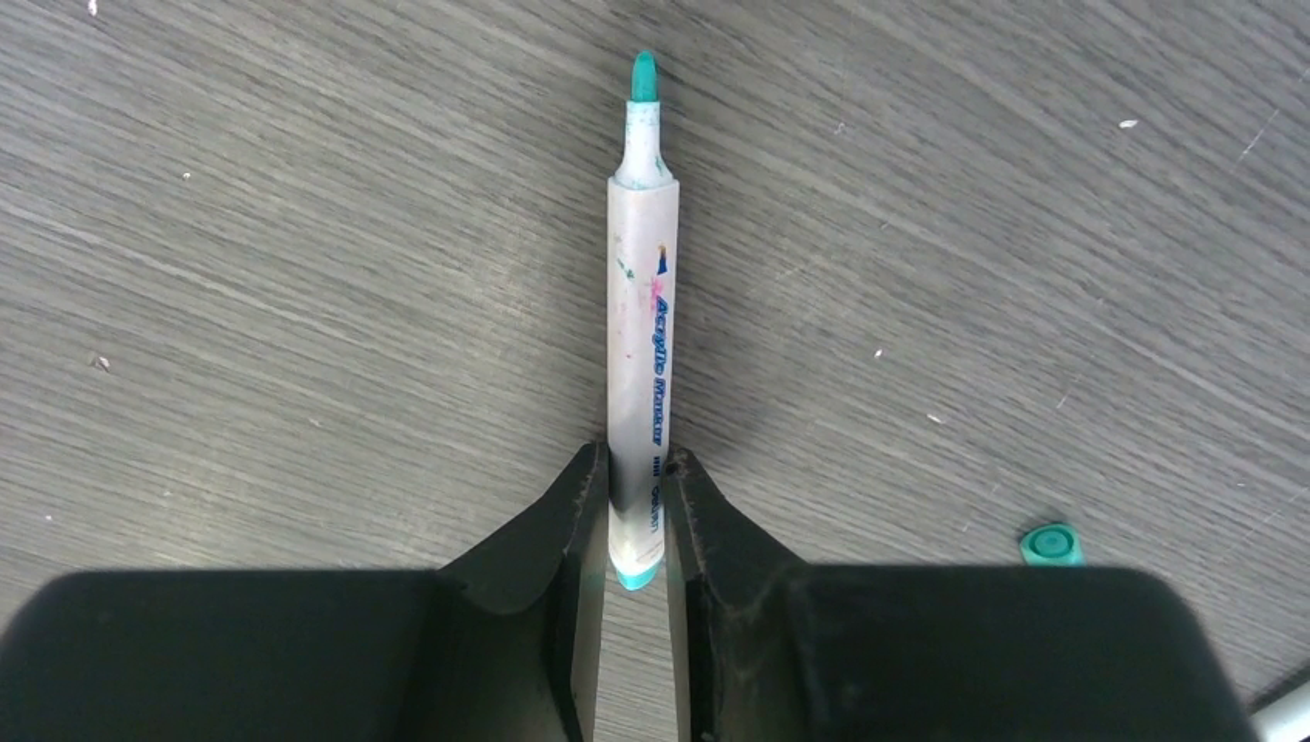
<question>Which image half, right or left, should the arm drop a lid in so it shares a side with the small teal pen cap near (1049, 543)?</question>
<answer>right</answer>
<question>If one arm comes in from the left edge of the photo and another from the right, which arm is nearer to the small teal pen cap near (1049, 543), right or left?</question>
<answer>right</answer>
